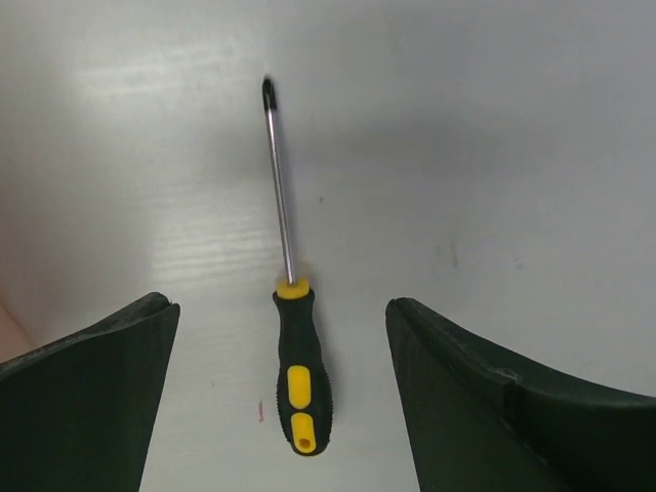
Relative to the camera, point (216, 221) sits at a depth of 22.3cm.
The depth of point (467, 100) is 21.2cm.
Of the pair point (251, 465) and point (45, 326), the one farther out is point (251, 465).
In camera coordinates, point (249, 45) has a depth of 19.4cm.
The photo places point (624, 81) at a depth of 21.5cm.
Point (285, 263) lies at roughly 22.9cm from the camera.
